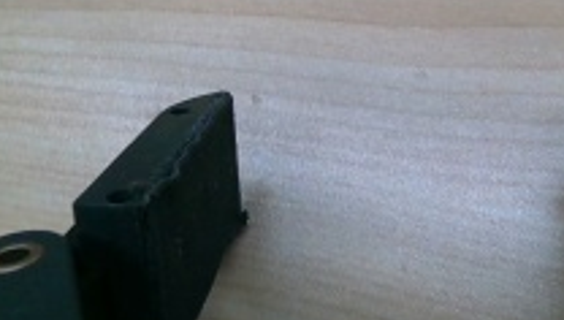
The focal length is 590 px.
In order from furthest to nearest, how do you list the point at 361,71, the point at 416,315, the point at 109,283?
the point at 361,71
the point at 416,315
the point at 109,283

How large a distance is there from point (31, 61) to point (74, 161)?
0.087 feet

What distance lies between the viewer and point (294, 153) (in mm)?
112

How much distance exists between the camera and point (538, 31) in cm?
11.6

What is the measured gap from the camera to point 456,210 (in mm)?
103

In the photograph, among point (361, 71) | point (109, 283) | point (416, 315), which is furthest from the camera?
point (361, 71)

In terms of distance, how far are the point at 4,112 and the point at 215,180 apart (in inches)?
2.41

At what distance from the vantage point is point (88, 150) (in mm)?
118

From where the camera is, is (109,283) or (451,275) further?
(451,275)

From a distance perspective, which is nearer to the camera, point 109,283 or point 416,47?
point 109,283

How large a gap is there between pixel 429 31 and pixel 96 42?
70 mm

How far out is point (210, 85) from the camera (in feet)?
0.395

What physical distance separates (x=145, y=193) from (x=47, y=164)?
0.059 m

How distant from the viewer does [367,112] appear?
0.113 metres

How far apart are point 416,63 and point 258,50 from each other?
1.28 inches

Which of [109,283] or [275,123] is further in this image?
[275,123]

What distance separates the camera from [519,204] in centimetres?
10.2

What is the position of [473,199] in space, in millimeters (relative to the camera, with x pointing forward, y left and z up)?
(103, -35, -7)

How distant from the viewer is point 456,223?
102mm

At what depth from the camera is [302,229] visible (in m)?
0.106

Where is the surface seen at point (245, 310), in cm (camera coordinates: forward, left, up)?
(10.1, 0.5, -2.5)

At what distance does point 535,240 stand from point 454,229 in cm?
1.4

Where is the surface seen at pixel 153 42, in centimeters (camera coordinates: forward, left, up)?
(12.6, 2.6, 2.5)
